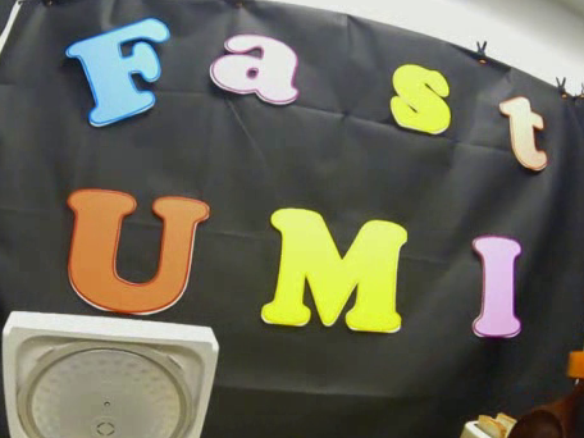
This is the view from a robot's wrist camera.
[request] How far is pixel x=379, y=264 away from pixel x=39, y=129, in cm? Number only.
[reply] 85.6
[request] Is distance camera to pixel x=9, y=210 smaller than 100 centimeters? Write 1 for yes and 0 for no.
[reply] 1
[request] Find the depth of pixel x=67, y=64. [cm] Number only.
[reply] 84.0
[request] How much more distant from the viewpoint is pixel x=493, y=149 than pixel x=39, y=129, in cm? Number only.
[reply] 22.5
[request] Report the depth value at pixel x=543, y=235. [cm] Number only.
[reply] 97.6
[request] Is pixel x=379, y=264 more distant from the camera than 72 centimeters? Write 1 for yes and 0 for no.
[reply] 1
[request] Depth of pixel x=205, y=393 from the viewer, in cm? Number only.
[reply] 38.7
